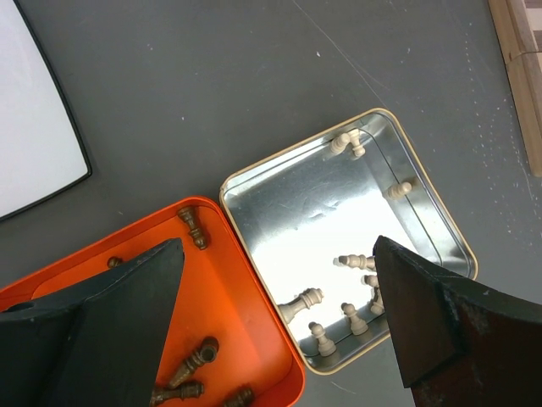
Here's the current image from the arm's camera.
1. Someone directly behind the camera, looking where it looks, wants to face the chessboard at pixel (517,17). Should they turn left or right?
Right
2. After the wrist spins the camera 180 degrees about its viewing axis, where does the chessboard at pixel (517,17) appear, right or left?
Left
